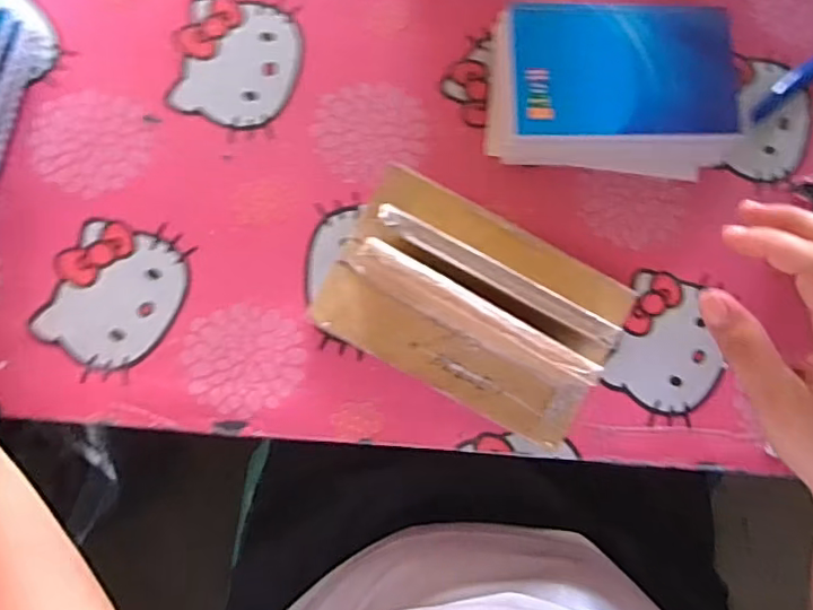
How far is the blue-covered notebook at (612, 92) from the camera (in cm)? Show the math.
Edge pixels: (488, 92), (739, 92)
Actual size ≈ 14.8 cm
Size in the image = 739 - 488 = 251 px
Focal length ≈ 640 px
Distance = focal length × actual size / size in the image = 640 × 14.8 / 251 = 37.7 cm
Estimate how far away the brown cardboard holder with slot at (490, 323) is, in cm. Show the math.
Edge pixels: (347, 240), (600, 375)
Actual size ≈ 15.1 cm
Size in the image = √((600 - 347)² + (375 - 240)²) = 287 px
Distance = focal length × actual size / size in the image = 640 × 15.1 / 287 = 33.7 cm
